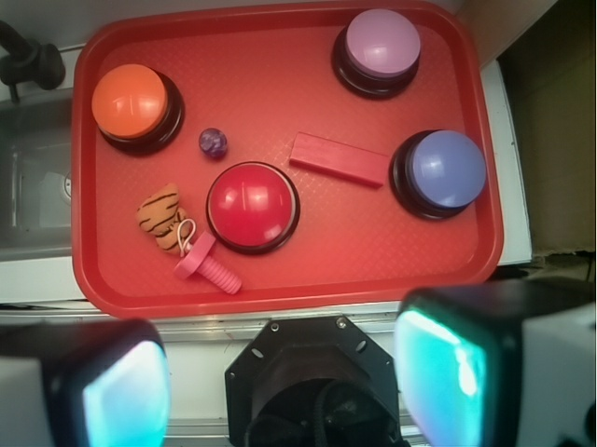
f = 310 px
Give the pixel coordinates of a red plastic tray. Not visible? Then just say "none".
<373, 264>
